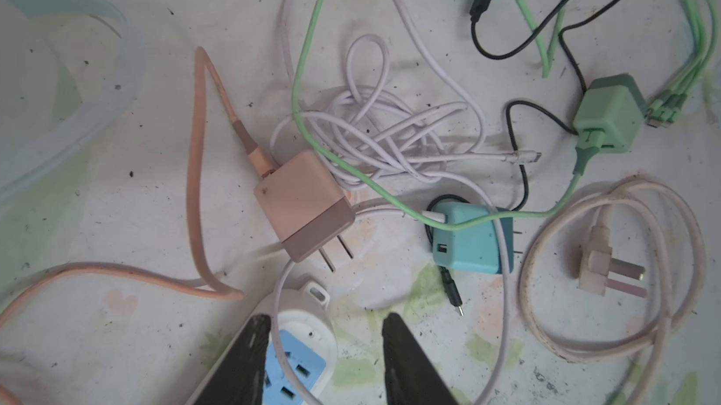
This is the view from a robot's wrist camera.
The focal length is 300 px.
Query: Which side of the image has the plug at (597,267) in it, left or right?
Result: right
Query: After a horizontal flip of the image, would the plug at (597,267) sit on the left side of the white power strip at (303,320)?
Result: yes
